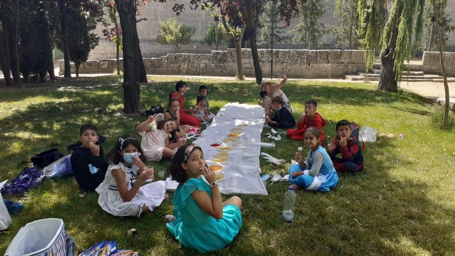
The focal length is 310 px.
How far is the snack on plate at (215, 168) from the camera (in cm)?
463.7
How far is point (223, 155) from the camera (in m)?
5.27
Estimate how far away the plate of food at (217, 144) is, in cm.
583.0
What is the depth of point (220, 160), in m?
5.06
